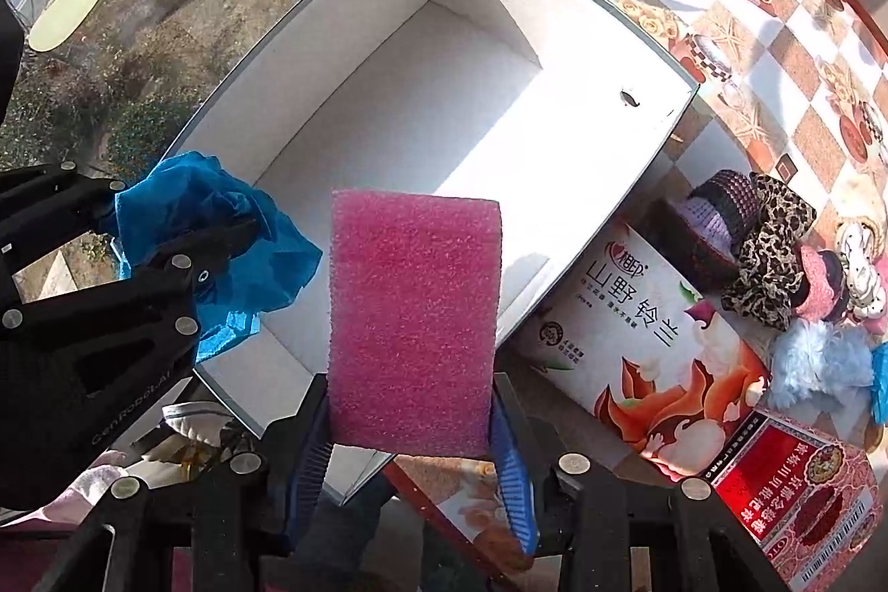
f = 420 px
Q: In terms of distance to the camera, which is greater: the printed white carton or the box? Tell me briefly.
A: The box, by depth.
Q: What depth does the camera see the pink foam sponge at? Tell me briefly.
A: 10.3 cm or so.
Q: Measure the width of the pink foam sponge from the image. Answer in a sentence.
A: I'd estimate 4.2 cm.
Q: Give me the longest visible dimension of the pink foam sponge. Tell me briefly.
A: 6.9 cm, roughly.
